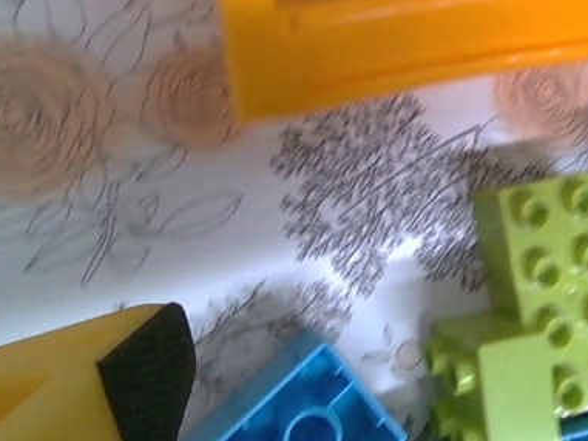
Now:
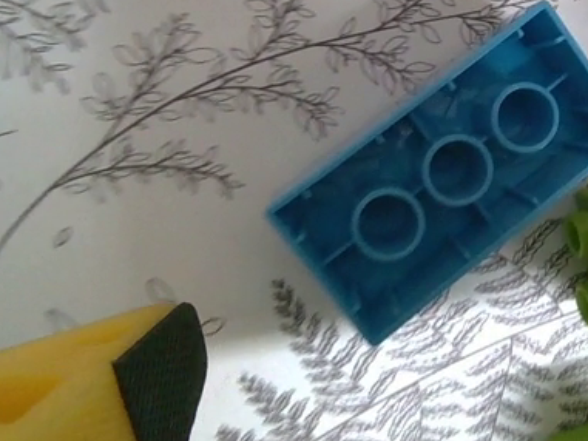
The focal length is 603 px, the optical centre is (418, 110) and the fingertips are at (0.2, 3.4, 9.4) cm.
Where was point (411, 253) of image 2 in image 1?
out of view
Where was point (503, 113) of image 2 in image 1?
[294, 438]
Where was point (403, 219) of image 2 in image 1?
out of view
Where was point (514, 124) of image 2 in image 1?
out of view
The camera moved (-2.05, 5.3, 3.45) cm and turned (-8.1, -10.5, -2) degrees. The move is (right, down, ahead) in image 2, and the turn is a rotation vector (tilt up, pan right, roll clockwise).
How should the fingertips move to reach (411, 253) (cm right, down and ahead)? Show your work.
In image 1: out of view, so can't triangulate
Estimated depth: about 12.0 cm
Right of the camera = (x - centre x) * depth / focal length = (411 - 418) * 12.0 / 603 = -0.1 cm
Down from the camera = (y - centre y) * depth / focal length = (253 - 110) * 12.0 / 603 = 2.8 cm
From the fingertips = (right, down, depth) - fingertips = (-0.1, 2.8, 12.0) - (0.2, 3.4, 9.4) = (-0.3, -0.6, 2.6) cm
Would the fingertips close on that exact spot? no
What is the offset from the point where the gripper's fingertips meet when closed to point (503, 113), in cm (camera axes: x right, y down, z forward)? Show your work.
In image 1: (294, 438)
Lens distortion: small
With the camera's turn undone = (294, 438) rotated by (8.1, 10.5, 2) degrees = (401, 327)
Disparity in y = 327 - 113 = 214 px
Pixels from centre = 327 - 110 = 217 px
Depth = (focal length * move down - pixels from centre * move ahead) / disparity = (603 * 5.3 - 217 * 3.45) / 214 = (3195.9 - 748.65) / 214 = 2447.25 / 214 = 11.4 cm
Right of the camera = (x - centre x) * depth / focal length = (503 - 418) * 11.4 / 603 = 1.6 cm
Down from the camera = (y - centre y) * depth / focal length = (113 - 110) * 11.4 / 603 = 0.1 cm
From the fingertips = (right, down, depth) - fingertips = (1.6, 0.1, 11.4) - (0.2, 3.4, 9.4) = (1.4, -3.3, 2.0) cm
Would the fingertips close on that exact spot? no
